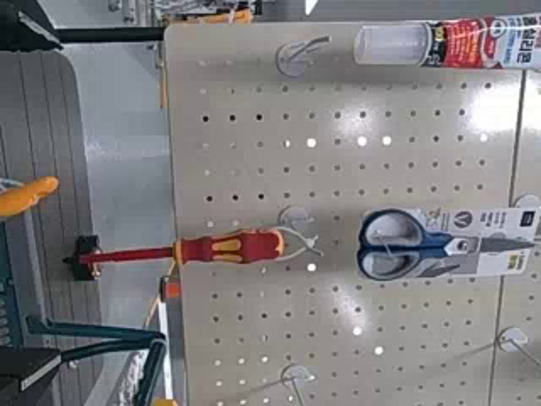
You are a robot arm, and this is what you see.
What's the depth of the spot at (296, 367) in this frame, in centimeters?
45.6
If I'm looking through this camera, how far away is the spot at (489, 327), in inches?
19.1
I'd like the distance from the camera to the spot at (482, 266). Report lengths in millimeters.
377
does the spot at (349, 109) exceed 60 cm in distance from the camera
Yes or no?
No.
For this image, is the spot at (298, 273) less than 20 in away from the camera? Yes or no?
Yes.
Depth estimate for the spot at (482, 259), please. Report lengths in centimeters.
37.4
